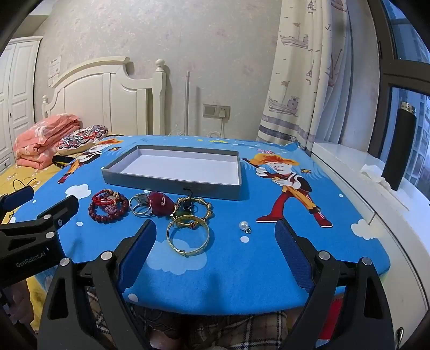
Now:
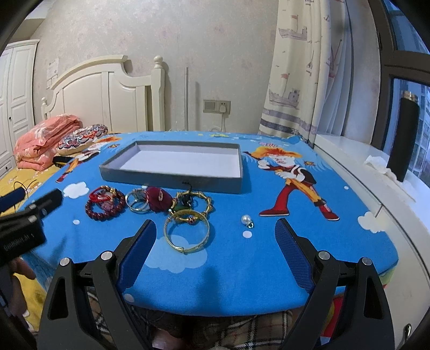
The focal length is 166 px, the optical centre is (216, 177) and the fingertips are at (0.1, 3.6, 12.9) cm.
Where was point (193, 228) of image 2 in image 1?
[193, 233]
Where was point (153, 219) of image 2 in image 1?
[154, 220]
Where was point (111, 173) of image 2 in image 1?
[113, 176]
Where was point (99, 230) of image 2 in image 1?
[102, 231]
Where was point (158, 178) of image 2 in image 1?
[160, 183]
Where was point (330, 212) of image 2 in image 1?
[325, 219]
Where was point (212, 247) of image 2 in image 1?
[212, 250]
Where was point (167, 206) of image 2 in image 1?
[169, 211]
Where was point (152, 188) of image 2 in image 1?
[155, 193]
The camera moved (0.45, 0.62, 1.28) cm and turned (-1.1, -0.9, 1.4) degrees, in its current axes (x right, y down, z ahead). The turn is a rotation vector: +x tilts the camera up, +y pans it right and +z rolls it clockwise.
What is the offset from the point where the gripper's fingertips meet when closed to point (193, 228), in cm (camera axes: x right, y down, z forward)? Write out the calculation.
Same point in image 1: (193, 233)
Lens distortion: small
Without the rotation = (193, 233) rotated by (1.1, 0.9, -1.4) degrees = (197, 230)
Shift in x = 197 − 193 = 4 px, too small to triangulate
Depth by eye ≈ 21.4 cm
Right of the camera ≈ -3.1 cm
Down from the camera ≈ 6.8 cm
Offset = (right, down, depth) − fingertips = (-3.1, 6.8, 21.4) − (0.1, 3.6, 12.9) = (-3.2, 3.2, 8.5) cm
Is that point where the fingertips would close? no
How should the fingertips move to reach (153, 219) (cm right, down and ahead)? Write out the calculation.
Same point in image 1: (154, 220)
Lens distortion: small
Without the rotation = (154, 220) rotated by (1.1, 0.9, -1.4) degrees = (158, 218)
Shift in x = 158 − 153 = 5 px, too small to triangulate
Depth by eye ≈ 22.2 cm
Right of the camera ≈ -9.1 cm
Down from the camera ≈ 6.0 cm
Offset = (right, down, depth) − fingertips = (-9.1, 6.0, 22.2) − (0.1, 3.6, 12.9) = (-9.2, 2.4, 9.3) cm
Is that point where the fingertips would close? no
